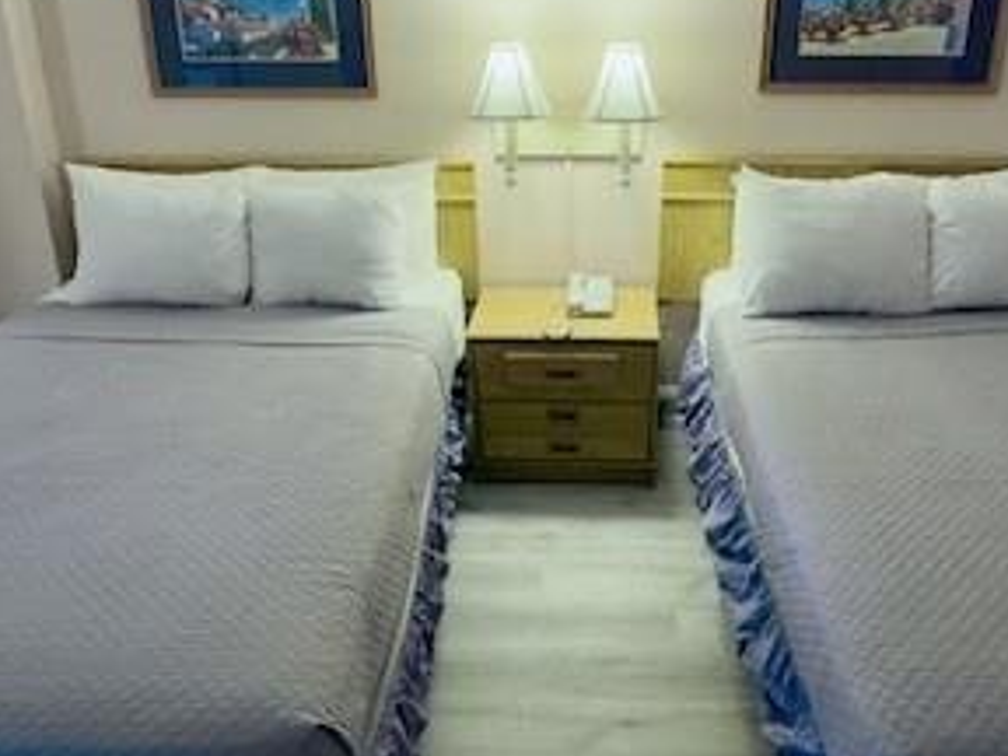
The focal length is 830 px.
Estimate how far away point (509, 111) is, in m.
2.348
